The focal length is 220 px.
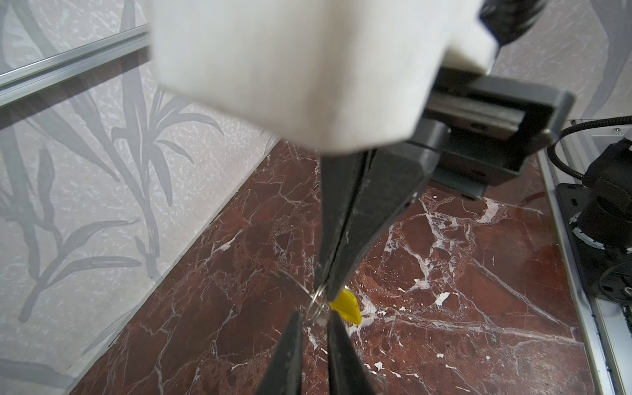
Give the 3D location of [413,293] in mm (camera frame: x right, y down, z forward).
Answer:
(158, 145, 356)

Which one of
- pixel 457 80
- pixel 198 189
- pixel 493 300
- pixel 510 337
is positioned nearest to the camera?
pixel 457 80

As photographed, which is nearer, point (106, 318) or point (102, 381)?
point (102, 381)

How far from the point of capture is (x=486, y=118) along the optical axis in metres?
0.075

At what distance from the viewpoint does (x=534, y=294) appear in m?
0.313

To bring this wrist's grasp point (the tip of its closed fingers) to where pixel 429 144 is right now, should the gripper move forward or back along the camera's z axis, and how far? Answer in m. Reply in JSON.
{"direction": "back", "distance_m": 0.019}

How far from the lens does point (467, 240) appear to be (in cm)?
38.9

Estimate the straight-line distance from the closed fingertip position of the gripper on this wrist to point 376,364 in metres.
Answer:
0.284

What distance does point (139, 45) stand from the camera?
436 millimetres

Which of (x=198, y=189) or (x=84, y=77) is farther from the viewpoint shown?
(x=198, y=189)

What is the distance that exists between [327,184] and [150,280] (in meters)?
0.614

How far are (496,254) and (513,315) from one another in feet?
0.292

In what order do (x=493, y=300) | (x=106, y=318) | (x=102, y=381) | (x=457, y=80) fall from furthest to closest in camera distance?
1. (x=106, y=318)
2. (x=102, y=381)
3. (x=493, y=300)
4. (x=457, y=80)

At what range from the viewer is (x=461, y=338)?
0.302m

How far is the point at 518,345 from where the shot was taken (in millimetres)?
282

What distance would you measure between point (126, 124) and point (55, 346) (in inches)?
15.97

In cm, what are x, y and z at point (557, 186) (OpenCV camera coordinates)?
(44.4, -1.8, 40.6)

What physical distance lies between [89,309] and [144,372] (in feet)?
0.578

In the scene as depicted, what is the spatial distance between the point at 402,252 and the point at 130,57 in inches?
25.45

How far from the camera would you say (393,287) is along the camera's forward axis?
37.0 centimetres

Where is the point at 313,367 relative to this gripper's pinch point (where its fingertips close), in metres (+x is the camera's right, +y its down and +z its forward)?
(-0.001, 0.182, 0.229)

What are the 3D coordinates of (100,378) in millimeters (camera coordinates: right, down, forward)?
(-384, 304, 395)

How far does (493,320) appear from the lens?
12.02 inches

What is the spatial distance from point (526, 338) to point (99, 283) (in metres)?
0.727

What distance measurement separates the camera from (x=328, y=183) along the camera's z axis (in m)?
0.097

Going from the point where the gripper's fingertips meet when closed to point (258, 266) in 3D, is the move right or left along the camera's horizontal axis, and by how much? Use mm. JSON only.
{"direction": "left", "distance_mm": 118}
